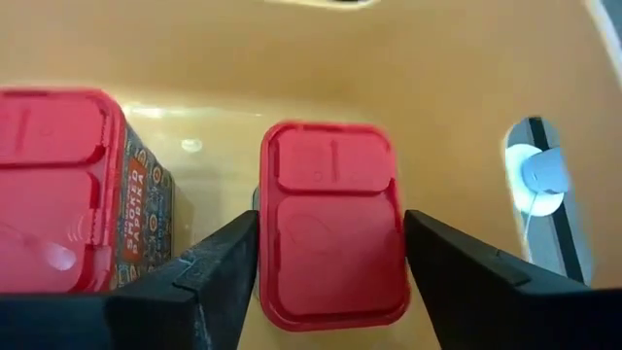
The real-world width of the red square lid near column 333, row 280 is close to 2 inches.
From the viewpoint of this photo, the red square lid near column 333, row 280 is 4 inches away.
